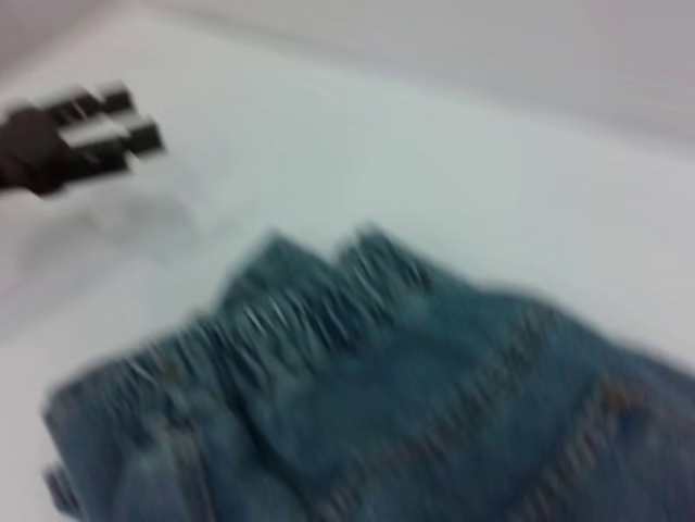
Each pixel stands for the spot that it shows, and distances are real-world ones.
* **distance between the spot at pixel (4, 320) and the spot at pixel (3, 313):** 7 mm
* **distance camera to the spot at pixel (639, 302):** 326 mm
* **depth to the spot at pixel (4, 320):** 414 mm
* **depth reading for the spot at pixel (3, 313):** 418 mm
